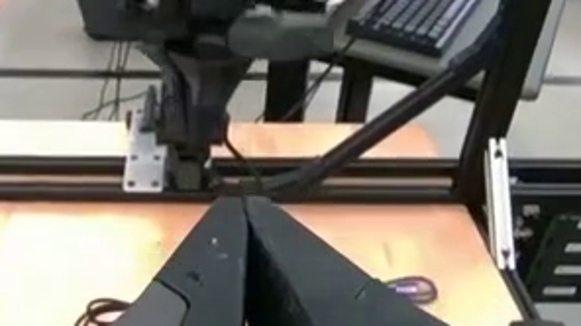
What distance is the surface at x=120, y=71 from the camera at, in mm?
Maybe 2638 millimeters.
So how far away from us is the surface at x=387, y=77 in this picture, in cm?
106.8 centimeters or so.
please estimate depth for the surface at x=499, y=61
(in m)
Its depth is about 0.751 meters.
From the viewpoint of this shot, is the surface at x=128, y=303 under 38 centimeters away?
no
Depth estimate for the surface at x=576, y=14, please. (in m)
About 3.603 meters from the camera.
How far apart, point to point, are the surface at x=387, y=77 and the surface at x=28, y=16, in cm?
Roughly 244.1 centimeters.
